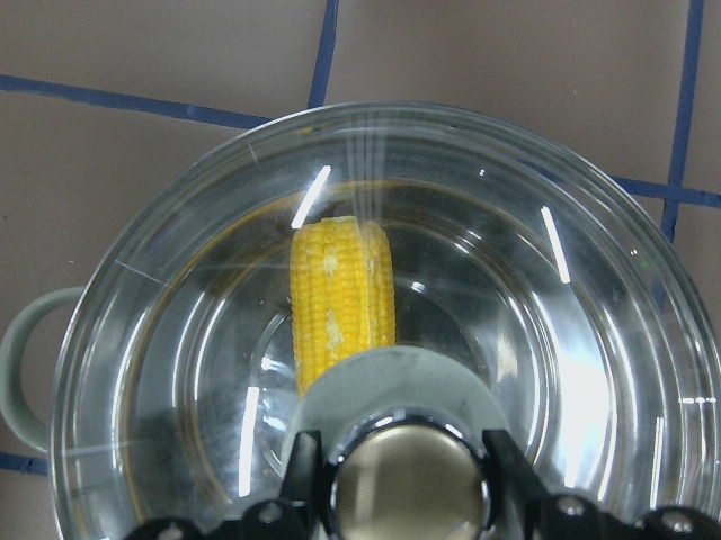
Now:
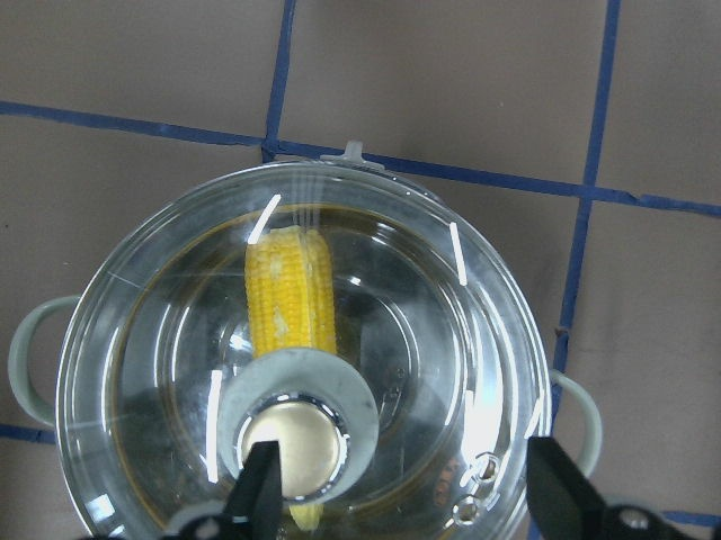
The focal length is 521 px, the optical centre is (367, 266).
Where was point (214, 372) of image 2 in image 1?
[247, 392]
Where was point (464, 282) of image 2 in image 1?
[567, 281]
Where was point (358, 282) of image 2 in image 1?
[421, 289]
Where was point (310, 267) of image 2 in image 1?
[371, 263]
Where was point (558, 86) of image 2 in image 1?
[638, 74]
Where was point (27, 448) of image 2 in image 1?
[15, 479]
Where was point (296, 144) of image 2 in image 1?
hidden
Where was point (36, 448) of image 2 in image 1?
[26, 479]
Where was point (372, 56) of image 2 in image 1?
[430, 36]
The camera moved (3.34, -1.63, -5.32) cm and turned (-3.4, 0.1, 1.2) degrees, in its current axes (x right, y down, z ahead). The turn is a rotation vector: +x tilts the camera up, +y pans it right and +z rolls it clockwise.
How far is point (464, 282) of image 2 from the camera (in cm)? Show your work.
Match in image 1: (567, 281)
Lens distortion: small
Without the rotation = (567, 281) rotated by (3.4, -0.1, -1.2) degrees = (566, 246)
Shift in x = 566 - 464 = 102 px
Pixels from centre = 566 - 367 = 199 px
Depth = (focal length · move right - pixels from centre · move ahead) / shift = (521 · 3.34 - 199 · (-5.32)) / 102 = (1740.14 - (-1058.68)) / 102 = 2798.82 / 102 = 27.4 cm
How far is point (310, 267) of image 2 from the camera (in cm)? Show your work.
Match in image 1: (371, 263)
Lens distortion: small
Without the rotation = (371, 263) rotated by (3.4, -0.1, -1.2) degrees = (370, 232)
Shift in x = 370 - 310 = 60 px
Pixels from centre = 370 - 367 = 3 px
Depth = (focal length · move right - pixels from centre · move ahead) / shift = (521 · 3.34 - 3 · (-5.32)) / 60 = (1740.14 - (-15.96)) / 60 = 1756.1 / 60 = 29.3 cm
